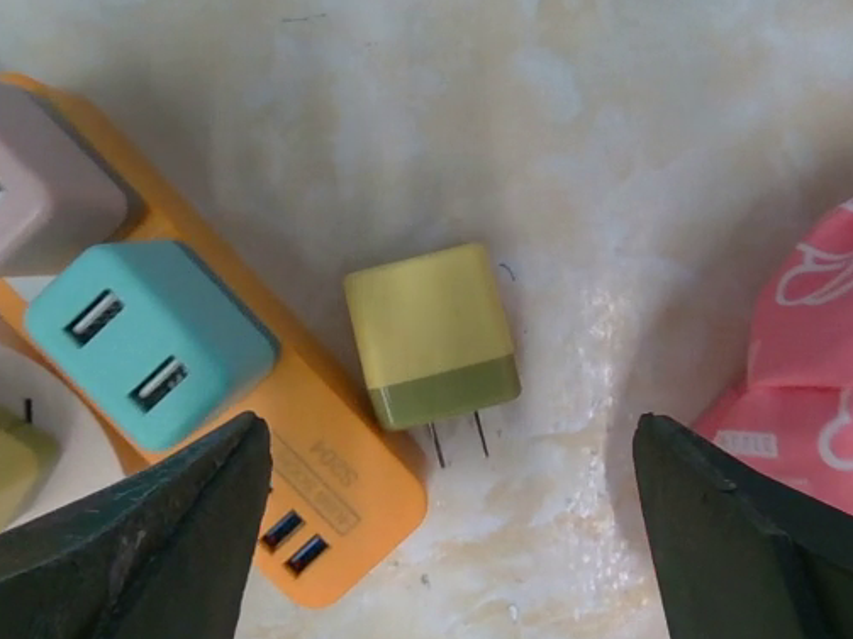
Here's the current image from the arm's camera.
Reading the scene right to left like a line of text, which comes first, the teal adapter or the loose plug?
the loose plug
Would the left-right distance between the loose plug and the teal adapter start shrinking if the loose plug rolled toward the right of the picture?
no
